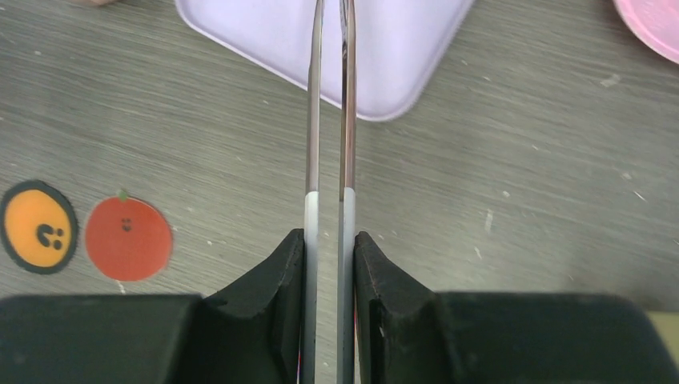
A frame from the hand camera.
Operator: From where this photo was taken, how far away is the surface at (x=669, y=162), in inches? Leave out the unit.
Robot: 10.0
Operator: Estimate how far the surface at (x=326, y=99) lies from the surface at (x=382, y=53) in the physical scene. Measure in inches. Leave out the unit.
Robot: 2.3
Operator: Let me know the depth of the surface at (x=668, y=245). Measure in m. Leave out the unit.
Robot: 0.256
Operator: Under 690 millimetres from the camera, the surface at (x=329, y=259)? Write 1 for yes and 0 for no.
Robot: 1
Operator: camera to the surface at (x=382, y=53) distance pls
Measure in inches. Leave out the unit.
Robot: 10.8
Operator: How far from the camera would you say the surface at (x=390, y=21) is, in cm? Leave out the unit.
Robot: 27.3
